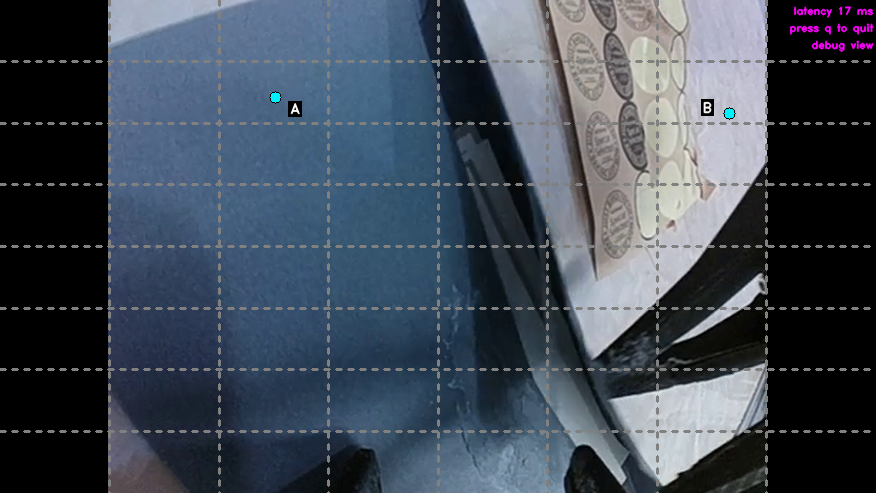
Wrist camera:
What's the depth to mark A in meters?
That's 0.089 m.
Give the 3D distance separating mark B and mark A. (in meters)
approx 0.318 m
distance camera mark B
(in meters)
About 0.299 m.
